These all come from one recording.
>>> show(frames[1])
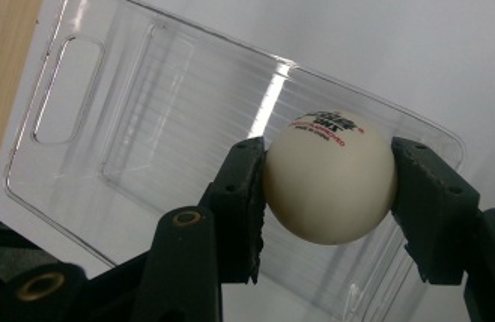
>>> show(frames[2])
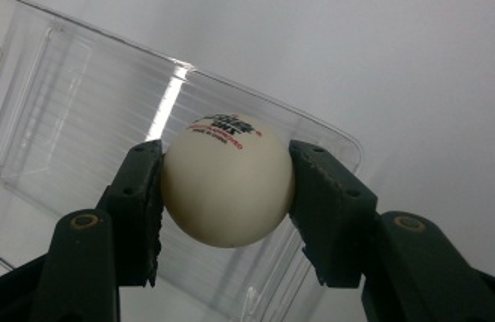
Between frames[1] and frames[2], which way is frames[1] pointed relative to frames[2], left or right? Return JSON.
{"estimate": "left"}
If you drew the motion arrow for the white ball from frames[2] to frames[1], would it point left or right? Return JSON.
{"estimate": "right"}
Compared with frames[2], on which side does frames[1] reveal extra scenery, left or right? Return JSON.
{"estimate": "left"}
